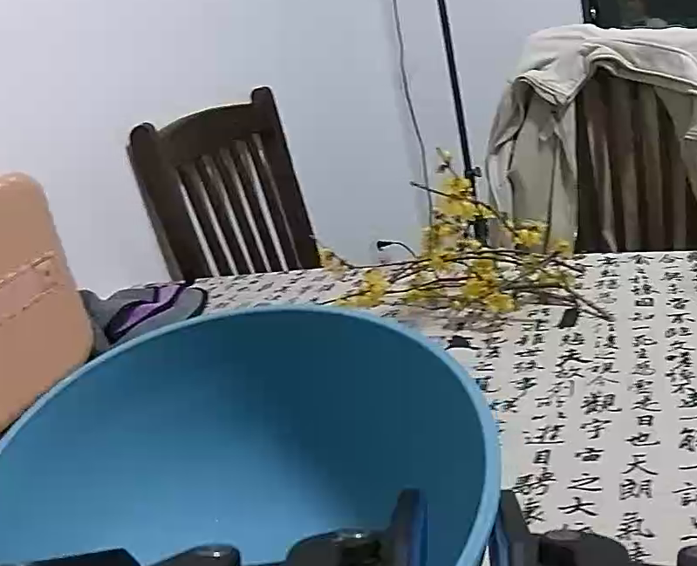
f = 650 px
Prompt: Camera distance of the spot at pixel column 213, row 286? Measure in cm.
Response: 88.5 centimetres, roughly.

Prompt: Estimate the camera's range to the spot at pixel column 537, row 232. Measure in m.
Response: 0.576 metres from the camera.

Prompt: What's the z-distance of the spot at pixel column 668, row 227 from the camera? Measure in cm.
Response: It's about 120.9 centimetres away.

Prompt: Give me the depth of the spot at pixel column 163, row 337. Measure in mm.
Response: Estimated at 206 millimetres.

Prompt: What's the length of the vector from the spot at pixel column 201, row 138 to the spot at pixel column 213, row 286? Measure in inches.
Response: It comes to 14.5 inches.

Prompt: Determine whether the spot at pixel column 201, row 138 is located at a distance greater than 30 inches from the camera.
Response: yes

